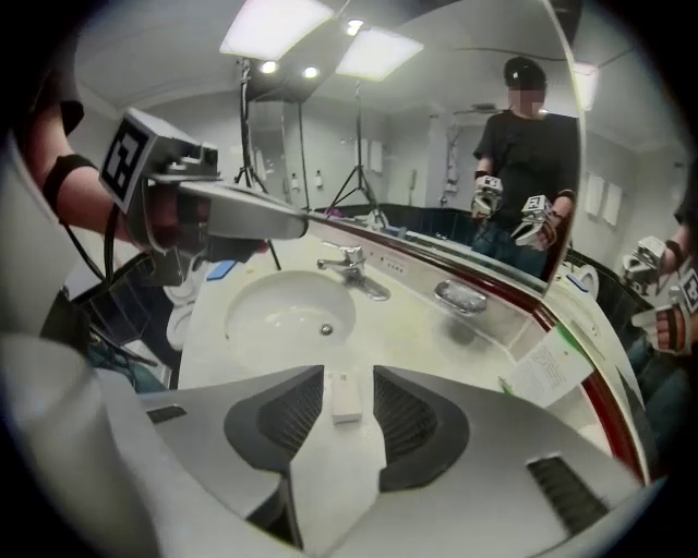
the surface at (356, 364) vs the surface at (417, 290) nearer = The surface at (356, 364).
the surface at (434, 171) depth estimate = 161.9 centimeters.
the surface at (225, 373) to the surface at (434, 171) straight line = 237.8 centimeters.
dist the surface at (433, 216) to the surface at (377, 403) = 235.3 centimeters.
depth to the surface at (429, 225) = 199.7 centimeters.
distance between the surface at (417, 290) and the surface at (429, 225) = 193.0 centimeters.
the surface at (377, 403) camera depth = 9.9 centimeters.
